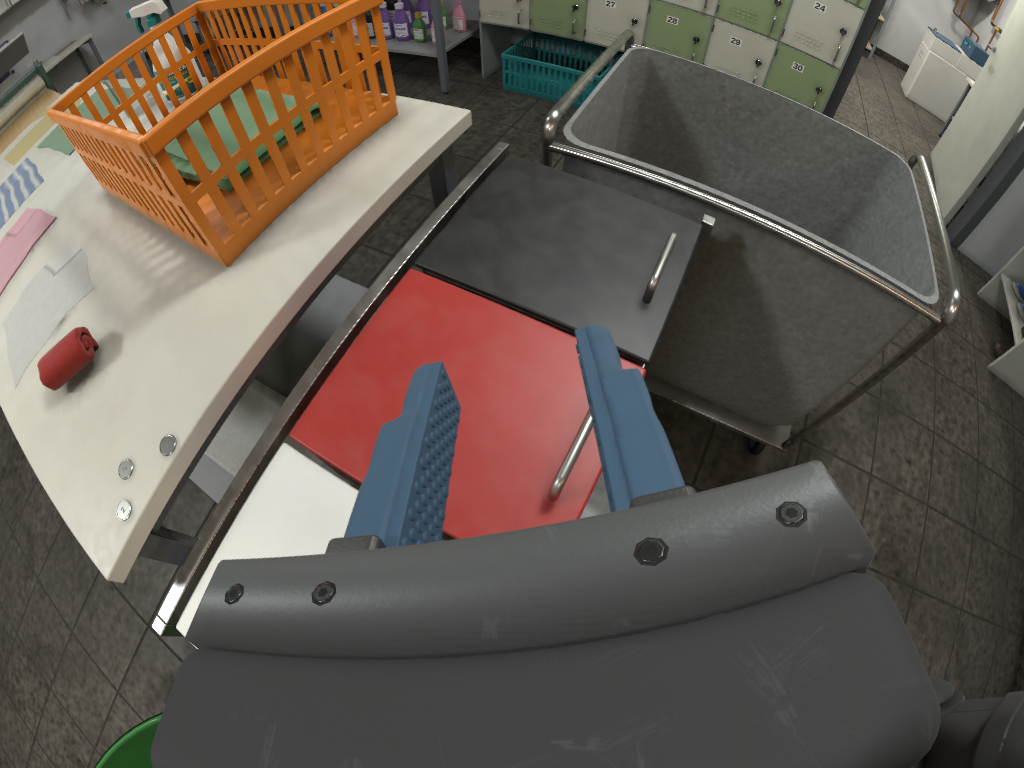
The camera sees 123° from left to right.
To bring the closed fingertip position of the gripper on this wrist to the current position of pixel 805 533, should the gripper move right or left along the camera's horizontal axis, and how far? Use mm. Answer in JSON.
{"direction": "right", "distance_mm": 38}

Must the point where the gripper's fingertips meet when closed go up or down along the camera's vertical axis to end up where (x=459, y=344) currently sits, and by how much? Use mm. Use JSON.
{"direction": "up", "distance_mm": 42}

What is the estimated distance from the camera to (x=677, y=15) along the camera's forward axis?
1.48m

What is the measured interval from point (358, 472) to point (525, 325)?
0.26 metres

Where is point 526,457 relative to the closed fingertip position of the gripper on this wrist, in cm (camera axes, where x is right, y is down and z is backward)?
(1.4, 8.2, -34.5)

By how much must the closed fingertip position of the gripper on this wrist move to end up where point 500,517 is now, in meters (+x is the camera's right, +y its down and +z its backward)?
(-0.013, 0.140, -0.317)

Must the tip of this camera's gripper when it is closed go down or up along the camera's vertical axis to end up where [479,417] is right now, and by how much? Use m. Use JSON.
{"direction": "down", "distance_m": 0.041}

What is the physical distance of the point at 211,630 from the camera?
0.06m

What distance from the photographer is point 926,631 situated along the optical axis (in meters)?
1.01

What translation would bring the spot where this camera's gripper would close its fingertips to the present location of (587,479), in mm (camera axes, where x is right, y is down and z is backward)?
(78, 105, -333)

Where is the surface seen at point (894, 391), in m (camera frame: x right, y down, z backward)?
(1.453, 0.028, -1.397)

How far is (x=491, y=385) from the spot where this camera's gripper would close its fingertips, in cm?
38.3

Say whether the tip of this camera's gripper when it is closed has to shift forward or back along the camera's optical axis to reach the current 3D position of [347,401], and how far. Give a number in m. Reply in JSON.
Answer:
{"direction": "forward", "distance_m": 0.375}

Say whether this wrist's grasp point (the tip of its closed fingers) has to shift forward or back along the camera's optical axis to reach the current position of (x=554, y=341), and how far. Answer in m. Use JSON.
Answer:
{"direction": "forward", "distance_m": 0.407}

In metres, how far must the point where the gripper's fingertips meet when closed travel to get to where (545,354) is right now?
0.40

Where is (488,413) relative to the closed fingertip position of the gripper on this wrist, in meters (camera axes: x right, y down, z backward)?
(-0.027, 0.037, -0.367)

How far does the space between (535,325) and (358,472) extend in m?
0.27

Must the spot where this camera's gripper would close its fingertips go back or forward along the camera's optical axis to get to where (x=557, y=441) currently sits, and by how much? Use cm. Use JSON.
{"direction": "forward", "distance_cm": 35.2}

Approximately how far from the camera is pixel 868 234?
0.96 meters

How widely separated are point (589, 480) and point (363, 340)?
31.6cm
